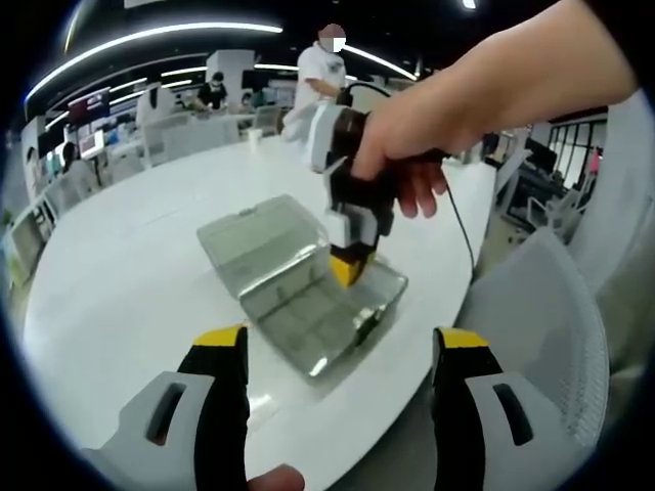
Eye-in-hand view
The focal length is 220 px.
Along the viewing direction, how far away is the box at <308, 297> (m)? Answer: 0.277
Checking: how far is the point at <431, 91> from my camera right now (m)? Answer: 0.108
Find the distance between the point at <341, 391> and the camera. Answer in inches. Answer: 7.1
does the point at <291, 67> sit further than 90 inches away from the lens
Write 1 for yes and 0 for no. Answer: 1
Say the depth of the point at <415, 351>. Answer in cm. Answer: 22.1
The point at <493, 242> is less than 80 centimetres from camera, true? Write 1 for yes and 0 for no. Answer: 0
